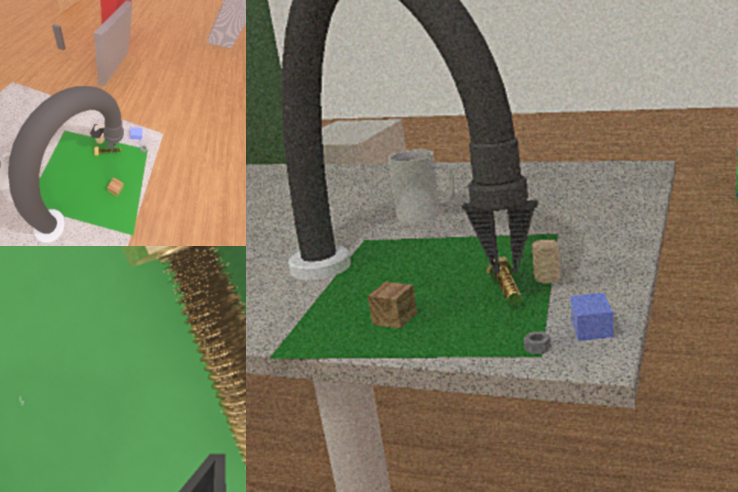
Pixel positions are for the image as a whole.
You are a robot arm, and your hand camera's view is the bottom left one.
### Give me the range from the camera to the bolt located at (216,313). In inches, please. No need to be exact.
4

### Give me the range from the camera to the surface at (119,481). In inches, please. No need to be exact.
6

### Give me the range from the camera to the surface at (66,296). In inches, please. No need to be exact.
6

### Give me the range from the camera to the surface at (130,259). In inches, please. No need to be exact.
4

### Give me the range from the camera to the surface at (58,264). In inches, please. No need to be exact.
5

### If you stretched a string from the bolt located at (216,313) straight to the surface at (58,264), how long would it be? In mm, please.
59

